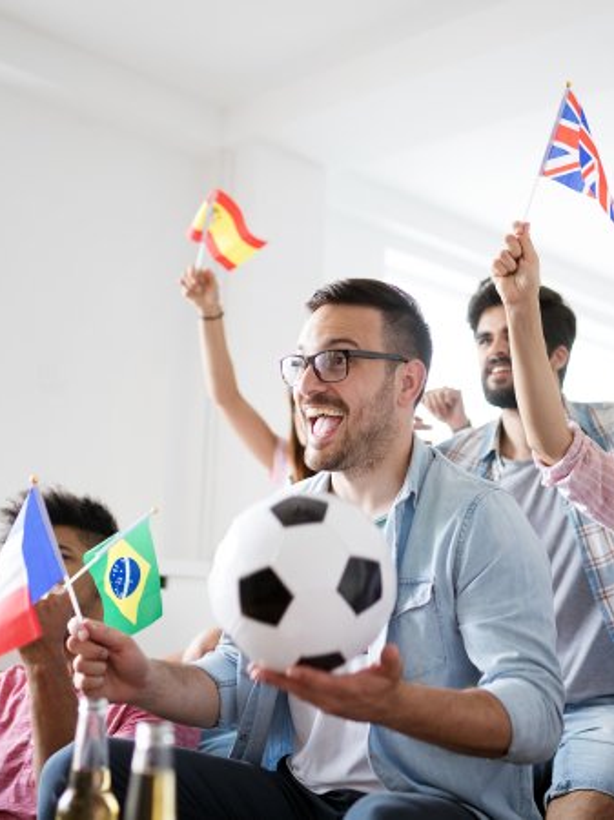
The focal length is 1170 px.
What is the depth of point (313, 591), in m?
1.40
